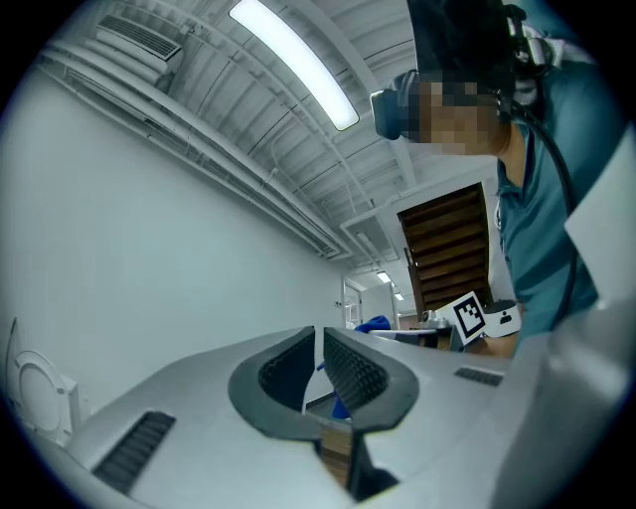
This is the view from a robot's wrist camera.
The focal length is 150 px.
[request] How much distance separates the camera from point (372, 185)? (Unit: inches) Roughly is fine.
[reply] 60 in
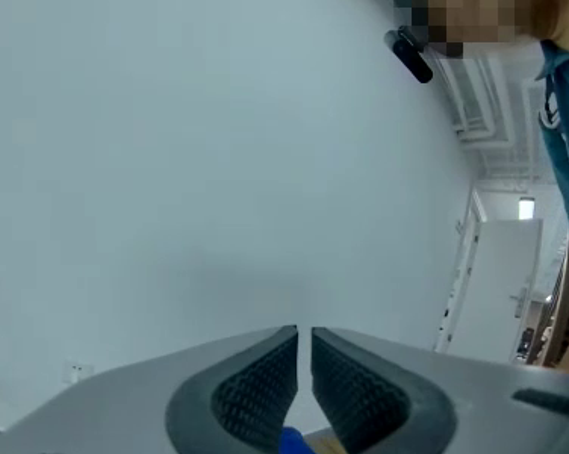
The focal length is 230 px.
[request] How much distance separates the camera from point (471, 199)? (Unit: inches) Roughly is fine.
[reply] 70 in
